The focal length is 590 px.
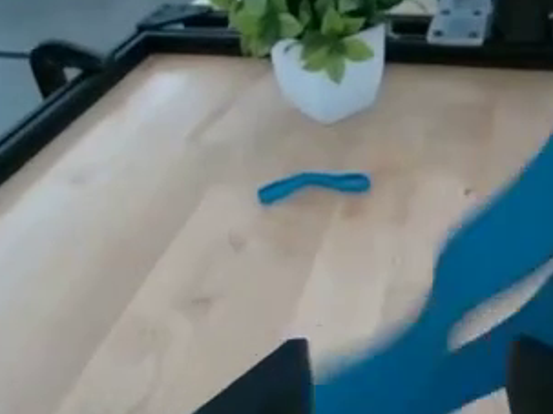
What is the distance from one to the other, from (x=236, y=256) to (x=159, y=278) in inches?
1.79

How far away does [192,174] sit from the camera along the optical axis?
0.433 metres

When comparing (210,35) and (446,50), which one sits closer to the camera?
(446,50)

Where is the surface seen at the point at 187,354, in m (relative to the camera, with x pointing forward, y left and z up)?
(0.301, 0.044, -0.075)

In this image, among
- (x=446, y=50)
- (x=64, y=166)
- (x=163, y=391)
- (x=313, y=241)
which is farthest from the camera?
(x=446, y=50)

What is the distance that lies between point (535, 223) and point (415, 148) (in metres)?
0.353

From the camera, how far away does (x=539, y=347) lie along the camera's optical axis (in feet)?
0.304

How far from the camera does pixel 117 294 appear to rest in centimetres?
34.5

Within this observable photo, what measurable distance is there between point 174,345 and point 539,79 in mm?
369

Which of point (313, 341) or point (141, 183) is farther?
point (141, 183)

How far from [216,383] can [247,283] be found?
0.068m

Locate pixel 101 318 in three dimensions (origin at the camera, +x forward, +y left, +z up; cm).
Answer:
(33.1, 9.4, -6.1)

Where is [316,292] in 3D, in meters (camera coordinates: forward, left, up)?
(0.322, -0.023, -0.047)

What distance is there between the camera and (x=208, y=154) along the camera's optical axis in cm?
45.3

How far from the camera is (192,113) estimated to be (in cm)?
50.7

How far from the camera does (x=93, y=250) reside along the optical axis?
0.379m

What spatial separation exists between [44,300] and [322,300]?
15.9 centimetres

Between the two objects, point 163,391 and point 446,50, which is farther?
point 446,50

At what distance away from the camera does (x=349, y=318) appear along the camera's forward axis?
0.304m

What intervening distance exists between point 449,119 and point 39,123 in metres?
0.320

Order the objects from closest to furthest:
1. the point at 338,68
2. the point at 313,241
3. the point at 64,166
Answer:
the point at 313,241
the point at 338,68
the point at 64,166

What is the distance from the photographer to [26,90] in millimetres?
2755

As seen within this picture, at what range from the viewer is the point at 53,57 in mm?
576
